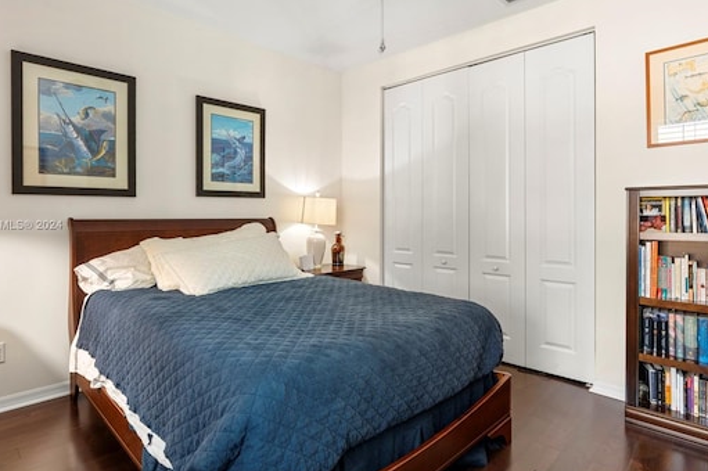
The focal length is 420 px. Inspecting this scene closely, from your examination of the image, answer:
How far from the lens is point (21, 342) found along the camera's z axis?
7.93ft

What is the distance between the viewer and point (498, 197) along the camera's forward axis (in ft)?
10.8

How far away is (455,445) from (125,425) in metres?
1.38

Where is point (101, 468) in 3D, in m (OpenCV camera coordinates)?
(-1.13, 1.04, 1.86)

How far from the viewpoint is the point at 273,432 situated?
116cm

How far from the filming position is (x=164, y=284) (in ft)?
7.73

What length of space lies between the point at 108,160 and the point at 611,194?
3.27 metres

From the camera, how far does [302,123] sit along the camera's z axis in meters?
3.98

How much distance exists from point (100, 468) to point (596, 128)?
11.0ft

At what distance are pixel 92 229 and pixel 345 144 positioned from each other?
2.52 metres

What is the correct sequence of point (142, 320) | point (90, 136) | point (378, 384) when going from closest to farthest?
1. point (378, 384)
2. point (142, 320)
3. point (90, 136)

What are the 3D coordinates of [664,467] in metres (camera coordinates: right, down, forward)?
(1.40, 1.05, 2.04)

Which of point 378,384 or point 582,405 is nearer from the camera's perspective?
point 378,384

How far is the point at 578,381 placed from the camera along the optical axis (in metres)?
2.99

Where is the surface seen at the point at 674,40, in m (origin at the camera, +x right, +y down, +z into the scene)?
(1.84, -1.13, 2.54)

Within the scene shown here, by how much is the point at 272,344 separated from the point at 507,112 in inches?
103

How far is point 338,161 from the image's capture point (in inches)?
172

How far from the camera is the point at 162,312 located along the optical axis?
181 centimetres

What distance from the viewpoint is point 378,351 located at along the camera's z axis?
1.51 metres

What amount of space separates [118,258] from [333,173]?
230 centimetres

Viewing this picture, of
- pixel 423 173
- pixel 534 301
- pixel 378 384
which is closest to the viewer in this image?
pixel 378 384

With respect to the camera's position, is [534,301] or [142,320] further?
[534,301]

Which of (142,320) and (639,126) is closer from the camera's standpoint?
(142,320)
